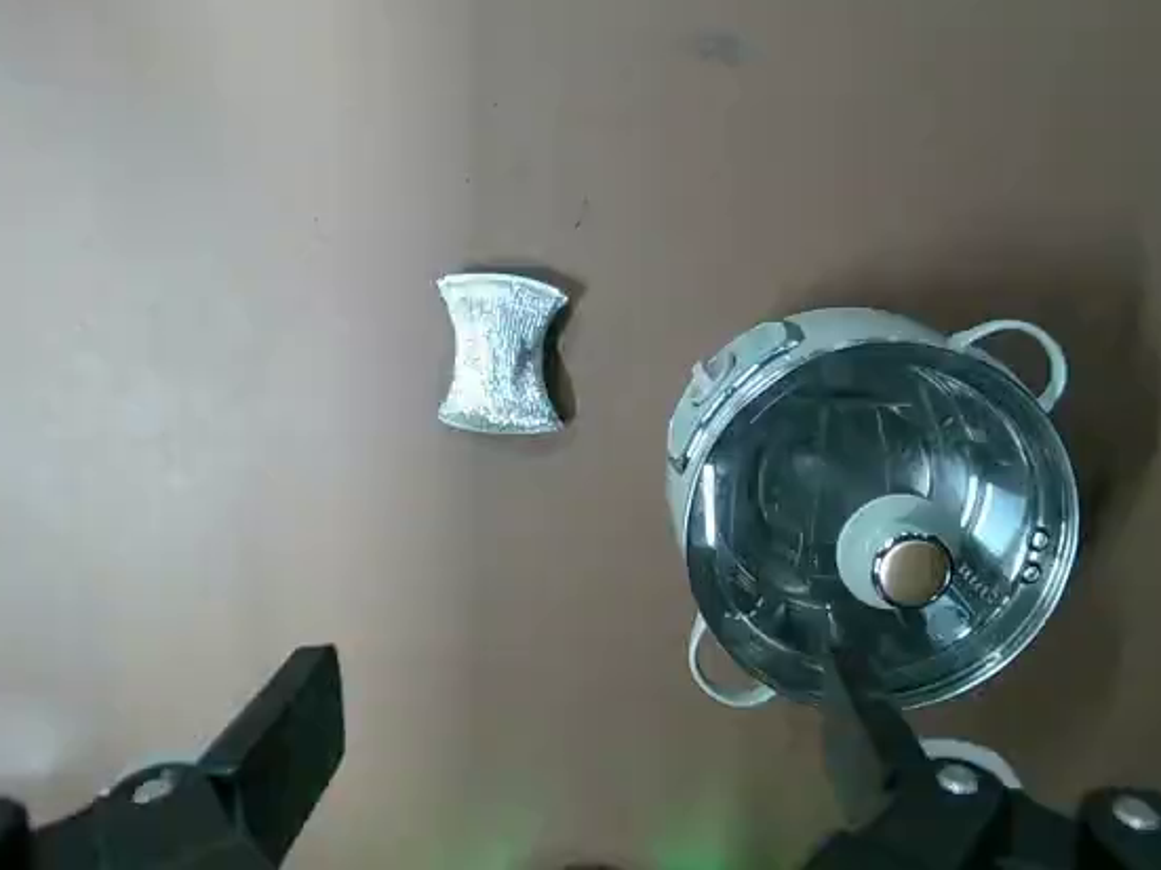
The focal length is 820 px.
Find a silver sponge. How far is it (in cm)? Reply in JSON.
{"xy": [502, 312], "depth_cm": 58.9}
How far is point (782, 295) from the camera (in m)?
0.60
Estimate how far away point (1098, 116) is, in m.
0.58
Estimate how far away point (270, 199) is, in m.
0.59
